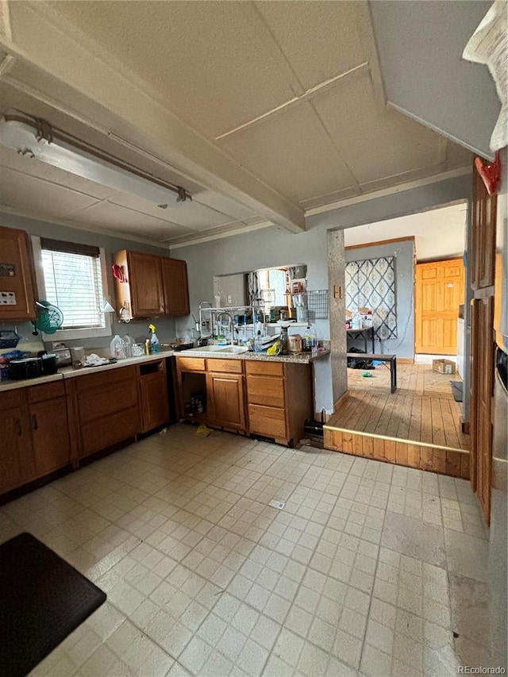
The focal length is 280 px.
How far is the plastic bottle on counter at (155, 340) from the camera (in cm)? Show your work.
Edge pixels: (152, 324), (155, 353)
Real size ~ 37.5 cm
Apparent size = sqrt((155 - 152)**2 + (353 - 324)**2) = 29 px
Depth = focal length * real size / apparent size = 280 * 37.5 / 29 = 362.1 cm
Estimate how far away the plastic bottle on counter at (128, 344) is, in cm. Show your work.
Edge pixels: (127, 334), (130, 357)
Real size ~ 28.1 cm
Apparent size = sqrt((130 - 127)**2 + (357 - 334)**2) = 23 px
Depth = focal length * real size / apparent size = 280 * 28.1 / 23 = 342.1 cm
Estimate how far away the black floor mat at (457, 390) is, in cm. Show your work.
Edge pixels: (456, 380), (457, 402)
Real size ~ 26.1 cm
Apparent size = sqrt((457 - 456)**2 + (402 - 380)**2) = 22 px
Depth = focal length * real size / apparent size = 280 * 26.1 / 22 = 332.2 cm
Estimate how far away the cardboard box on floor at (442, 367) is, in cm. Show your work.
Edge pixels: (431, 366), (455, 366)
Real size ~ 37.4 cm
Apparent size = 455 - 431 = 24 px
Depth = focal length * real size / apparent size = 280 * 37.4 / 24 = 436.3 cm
